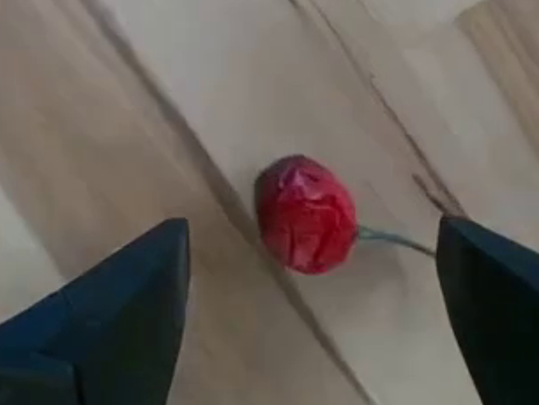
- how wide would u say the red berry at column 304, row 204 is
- 1.8 centimeters
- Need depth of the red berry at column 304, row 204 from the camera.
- 10.5 centimeters
